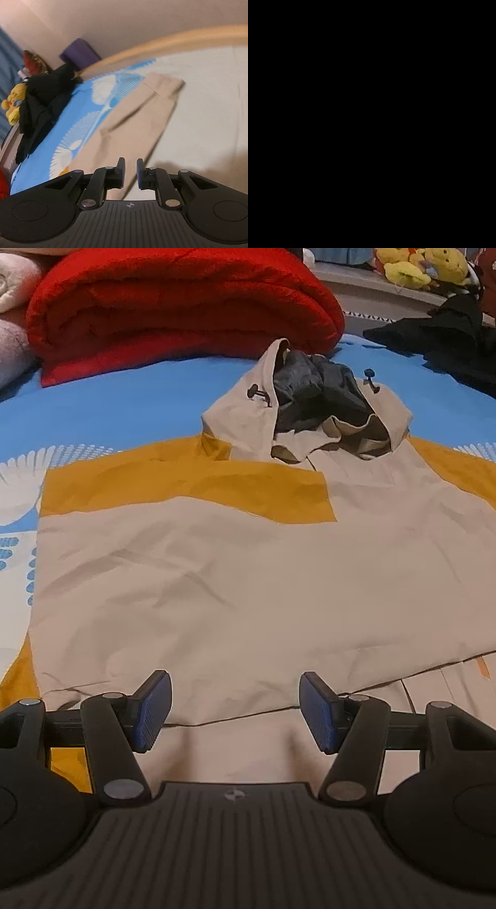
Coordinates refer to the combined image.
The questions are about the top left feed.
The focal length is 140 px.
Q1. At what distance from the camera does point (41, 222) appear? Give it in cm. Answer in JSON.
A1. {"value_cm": 3.8}

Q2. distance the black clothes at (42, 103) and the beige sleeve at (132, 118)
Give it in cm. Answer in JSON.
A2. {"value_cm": 58.2}

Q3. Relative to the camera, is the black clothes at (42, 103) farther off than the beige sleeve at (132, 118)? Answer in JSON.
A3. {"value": true}

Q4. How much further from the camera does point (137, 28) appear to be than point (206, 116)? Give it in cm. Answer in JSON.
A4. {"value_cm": 52.3}

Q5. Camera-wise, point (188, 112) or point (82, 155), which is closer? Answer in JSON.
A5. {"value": "point (188, 112)"}

